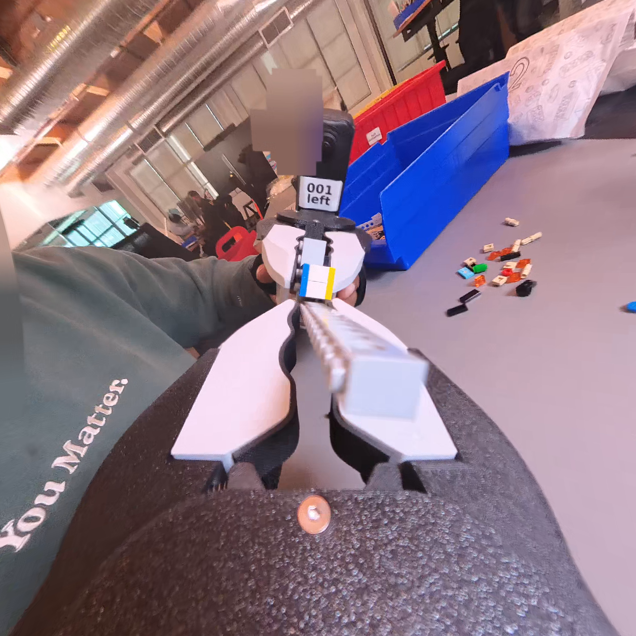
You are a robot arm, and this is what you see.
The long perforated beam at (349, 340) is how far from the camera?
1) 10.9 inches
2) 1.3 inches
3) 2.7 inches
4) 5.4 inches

3) 2.7 inches

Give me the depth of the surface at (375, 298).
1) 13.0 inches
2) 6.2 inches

1) 13.0 inches

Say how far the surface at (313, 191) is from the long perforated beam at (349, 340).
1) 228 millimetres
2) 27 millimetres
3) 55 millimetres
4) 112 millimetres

1) 228 millimetres

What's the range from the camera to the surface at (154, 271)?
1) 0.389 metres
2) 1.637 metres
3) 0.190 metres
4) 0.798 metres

1) 0.389 metres

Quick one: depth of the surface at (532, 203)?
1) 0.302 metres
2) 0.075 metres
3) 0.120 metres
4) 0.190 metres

1) 0.302 metres

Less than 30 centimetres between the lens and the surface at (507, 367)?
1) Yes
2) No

1) Yes

